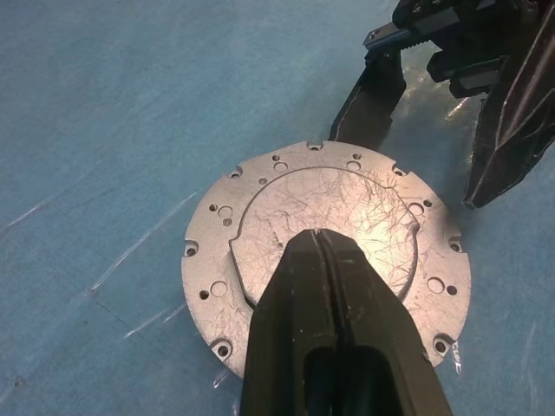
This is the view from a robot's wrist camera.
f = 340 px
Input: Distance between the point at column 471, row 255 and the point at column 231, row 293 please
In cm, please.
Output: ~11.2 centimeters
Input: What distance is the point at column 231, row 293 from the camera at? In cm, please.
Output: ~10.8 centimeters
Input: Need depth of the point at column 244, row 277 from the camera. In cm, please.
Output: ~10.8 centimeters
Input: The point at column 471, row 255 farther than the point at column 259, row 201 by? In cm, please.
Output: ~3.0 centimeters
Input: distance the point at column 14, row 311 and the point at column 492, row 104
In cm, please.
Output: ~19.7 centimeters
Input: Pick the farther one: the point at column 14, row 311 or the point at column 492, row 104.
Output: the point at column 14, row 311
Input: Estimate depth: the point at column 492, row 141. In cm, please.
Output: ~10.7 centimeters
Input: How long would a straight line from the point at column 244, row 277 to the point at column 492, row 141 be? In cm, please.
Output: ~9.0 centimeters
